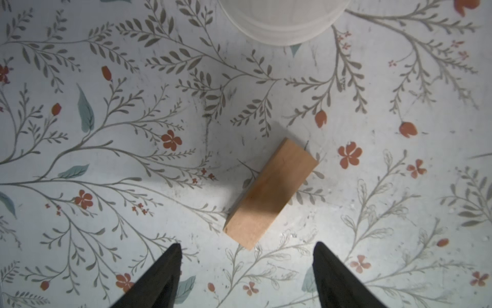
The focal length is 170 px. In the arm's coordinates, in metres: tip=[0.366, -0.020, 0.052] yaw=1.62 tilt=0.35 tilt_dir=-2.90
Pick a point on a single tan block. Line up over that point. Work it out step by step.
Single tan block: pixel (272, 194)
Spot straight below the gripper: (248, 227)
Error right in the image: about 0.015 m
Error up in the image: about 0.022 m
Image right, in the arm's axes = (cos(yaw), sin(yaw)) = (cos(1.62), sin(1.62)) = (-0.049, 0.999)
Image up, in the arm's axes = (-sin(yaw), cos(yaw)) = (-0.999, -0.049)
Move = error right * image right + error up * image up = 0.015 * (-0.049, 0.999) + 0.022 * (-0.999, -0.049) = (-0.023, 0.014) m
Goal = tip + move = (0.366, -0.020) + (-0.023, 0.014) = (0.343, -0.006) m
Length of the move = sqrt((-0.023)^2 + 0.014^2) = 0.027 m
Lined up to begin with (within 0.02 m)? 0.027 >= 0.02, so no
